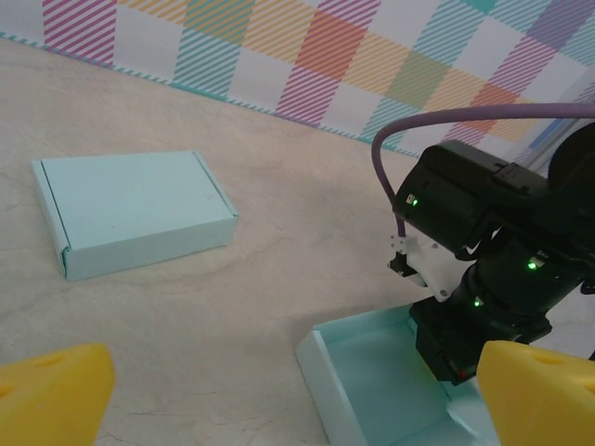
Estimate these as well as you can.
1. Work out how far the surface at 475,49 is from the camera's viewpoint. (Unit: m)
The camera is 0.614 metres from the surface at 475,49.
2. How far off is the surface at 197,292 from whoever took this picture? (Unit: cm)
Roughly 33.3 centimetres from the viewpoint.
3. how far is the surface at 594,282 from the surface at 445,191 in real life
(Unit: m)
Just about 0.107 metres.
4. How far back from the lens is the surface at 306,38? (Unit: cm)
55.8 centimetres or so.
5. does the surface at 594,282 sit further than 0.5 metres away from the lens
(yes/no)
no
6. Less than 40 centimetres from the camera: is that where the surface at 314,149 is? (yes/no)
no
